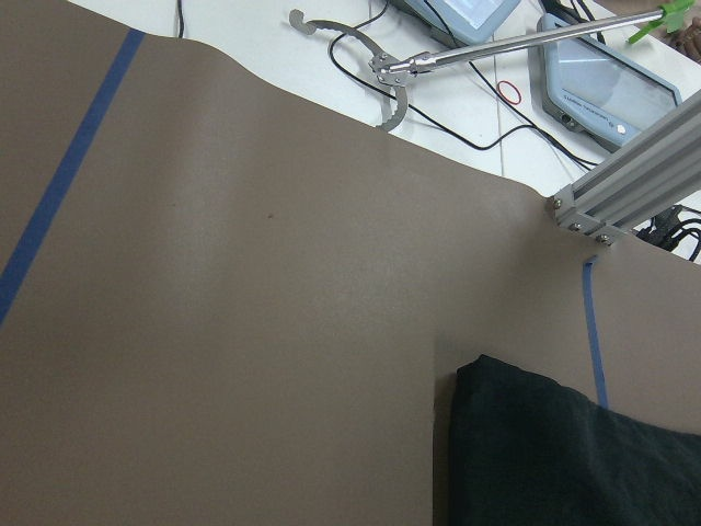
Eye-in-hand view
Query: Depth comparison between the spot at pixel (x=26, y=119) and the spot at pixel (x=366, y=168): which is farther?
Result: the spot at pixel (x=366, y=168)
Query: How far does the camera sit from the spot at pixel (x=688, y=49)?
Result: 113.0 centimeters
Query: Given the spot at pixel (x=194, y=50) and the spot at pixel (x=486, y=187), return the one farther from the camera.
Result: the spot at pixel (x=486, y=187)
